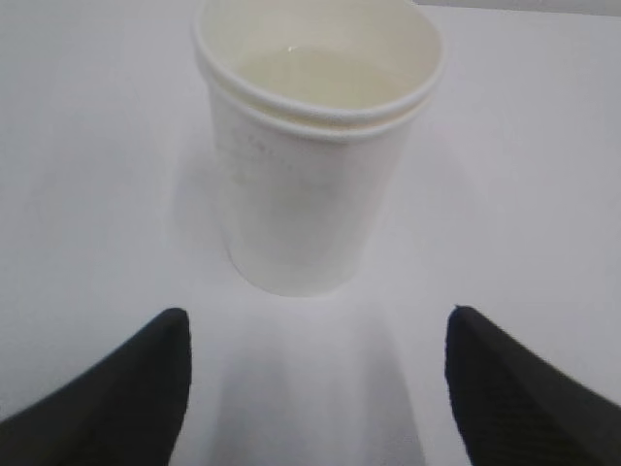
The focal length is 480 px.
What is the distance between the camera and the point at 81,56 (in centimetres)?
26.1

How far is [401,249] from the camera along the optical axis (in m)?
0.188

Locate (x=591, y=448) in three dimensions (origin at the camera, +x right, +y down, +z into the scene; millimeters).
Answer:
(38, 31, 65)

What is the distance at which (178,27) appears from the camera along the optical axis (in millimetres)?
295

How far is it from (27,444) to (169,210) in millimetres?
130

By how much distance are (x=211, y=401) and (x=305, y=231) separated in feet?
0.184

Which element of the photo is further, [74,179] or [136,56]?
[136,56]

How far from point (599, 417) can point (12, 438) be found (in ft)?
0.279

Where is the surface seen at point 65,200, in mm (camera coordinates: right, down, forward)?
(-96, -7, 188)

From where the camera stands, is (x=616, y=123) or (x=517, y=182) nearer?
(x=517, y=182)

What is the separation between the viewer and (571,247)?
198 millimetres

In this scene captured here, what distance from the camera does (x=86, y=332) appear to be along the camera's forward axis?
15.0 cm

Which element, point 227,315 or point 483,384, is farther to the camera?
point 227,315

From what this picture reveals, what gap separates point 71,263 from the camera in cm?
16.7

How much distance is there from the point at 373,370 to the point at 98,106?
17.8cm

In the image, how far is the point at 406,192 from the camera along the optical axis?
0.211 meters

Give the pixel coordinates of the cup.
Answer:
[311, 174]

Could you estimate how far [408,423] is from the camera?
0.140 m
